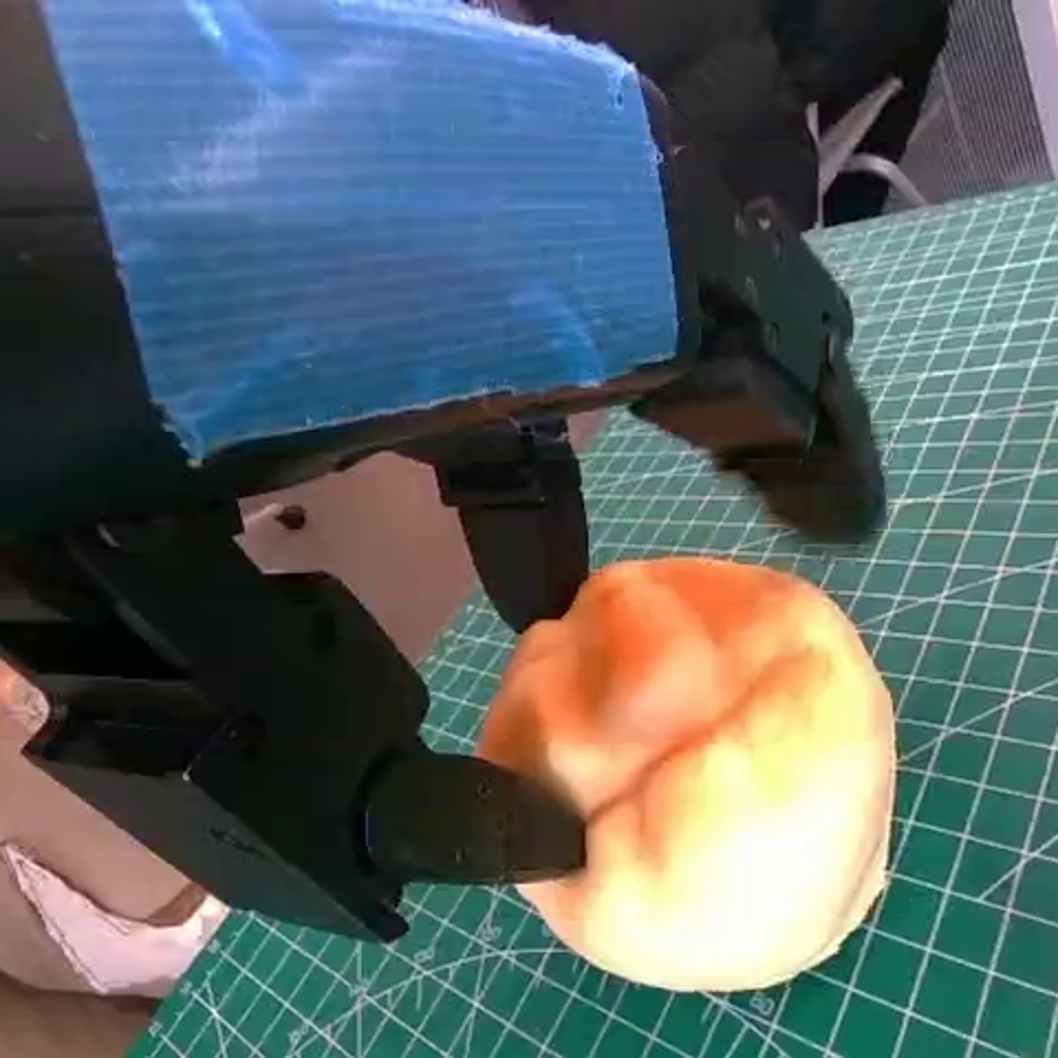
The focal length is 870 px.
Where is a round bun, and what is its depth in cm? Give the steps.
Pixel: (706, 704)
Endpoints: (686, 558), (686, 990)
Size in pixels = 990 - 558 = 432 px
Actual size ≈ 6.6 cm
Distance from the camera = focal length × actual size / size in pixels = 870 × 6.6 / 432 = 13.3 cm
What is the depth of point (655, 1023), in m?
0.144
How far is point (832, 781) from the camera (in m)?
0.126
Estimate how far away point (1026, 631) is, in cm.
16.4
